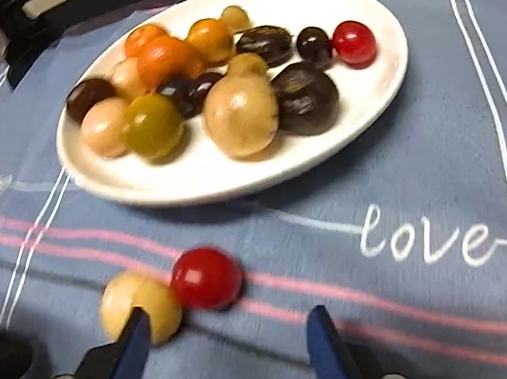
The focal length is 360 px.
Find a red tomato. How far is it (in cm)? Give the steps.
Position in the image: (207, 278)
Edge pixels: (171, 278), (242, 278)
Size in the image = 242 − 171 = 71 px
Physical size ≈ 3.2 cm
Distance = focal length × physical size / size in the image = 360 × 3.2 / 71 = 16.2 cm
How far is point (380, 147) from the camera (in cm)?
18.2
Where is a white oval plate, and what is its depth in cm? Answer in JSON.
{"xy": [200, 175], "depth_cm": 20.8}
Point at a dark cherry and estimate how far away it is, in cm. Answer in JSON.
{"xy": [315, 45], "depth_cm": 21.5}
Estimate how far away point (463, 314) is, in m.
0.125
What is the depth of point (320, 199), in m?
0.181
